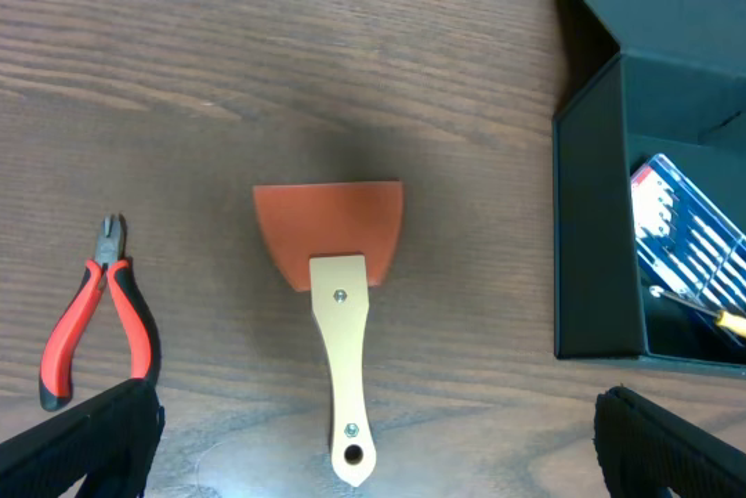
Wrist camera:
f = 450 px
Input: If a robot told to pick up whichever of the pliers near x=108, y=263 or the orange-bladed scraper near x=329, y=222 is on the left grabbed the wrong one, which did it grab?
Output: The orange-bladed scraper.
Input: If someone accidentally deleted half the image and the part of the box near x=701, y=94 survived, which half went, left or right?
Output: Left.
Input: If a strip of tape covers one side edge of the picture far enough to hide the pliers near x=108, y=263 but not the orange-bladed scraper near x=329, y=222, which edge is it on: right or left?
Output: Left.
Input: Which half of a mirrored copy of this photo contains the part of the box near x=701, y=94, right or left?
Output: Left.
